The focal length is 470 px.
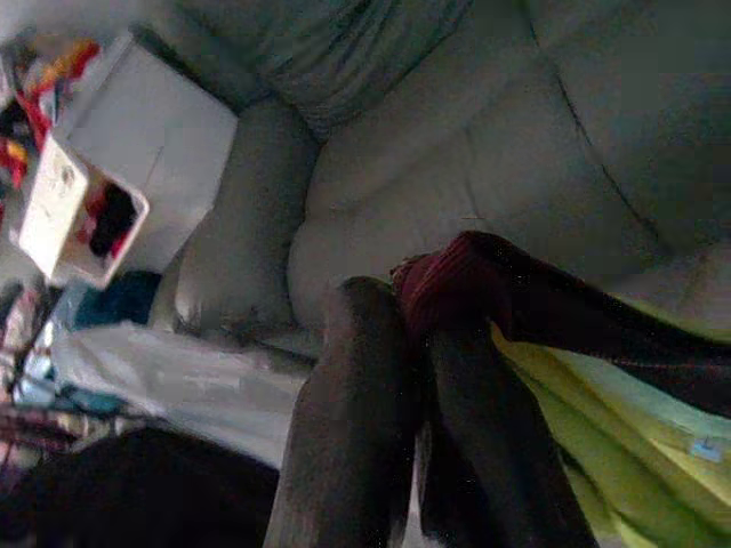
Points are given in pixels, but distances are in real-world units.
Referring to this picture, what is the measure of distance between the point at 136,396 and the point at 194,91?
72.6 cm

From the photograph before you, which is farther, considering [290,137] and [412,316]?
[290,137]

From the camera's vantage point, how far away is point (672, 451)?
10.9 centimetres

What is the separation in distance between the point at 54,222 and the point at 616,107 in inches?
36.57

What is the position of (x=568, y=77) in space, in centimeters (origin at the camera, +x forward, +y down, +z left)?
(55.0, -23.5, -23.7)

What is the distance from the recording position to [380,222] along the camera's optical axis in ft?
2.33

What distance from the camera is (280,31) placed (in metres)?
0.90

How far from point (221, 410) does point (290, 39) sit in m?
0.72

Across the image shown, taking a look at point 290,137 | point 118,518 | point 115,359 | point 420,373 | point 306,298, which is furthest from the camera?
point 290,137

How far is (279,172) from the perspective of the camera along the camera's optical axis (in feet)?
3.09

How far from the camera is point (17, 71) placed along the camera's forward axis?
1.15 m

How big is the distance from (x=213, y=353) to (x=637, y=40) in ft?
2.43

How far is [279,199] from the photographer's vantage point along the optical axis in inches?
35.80

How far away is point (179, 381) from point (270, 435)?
154 mm

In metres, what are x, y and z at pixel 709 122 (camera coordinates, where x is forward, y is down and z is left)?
(0.456, -0.149, -0.338)

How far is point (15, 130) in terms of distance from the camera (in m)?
1.23

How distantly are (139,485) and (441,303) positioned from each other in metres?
0.51

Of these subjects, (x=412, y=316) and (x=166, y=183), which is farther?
(x=166, y=183)

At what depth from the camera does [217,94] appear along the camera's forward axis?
106.2 centimetres

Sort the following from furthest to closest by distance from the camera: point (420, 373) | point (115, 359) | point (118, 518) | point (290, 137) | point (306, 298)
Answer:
point (290, 137), point (306, 298), point (115, 359), point (118, 518), point (420, 373)

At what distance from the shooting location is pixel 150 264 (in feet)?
3.36

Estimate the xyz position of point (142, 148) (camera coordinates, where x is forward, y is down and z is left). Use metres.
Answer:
(0.852, -0.230, 0.425)
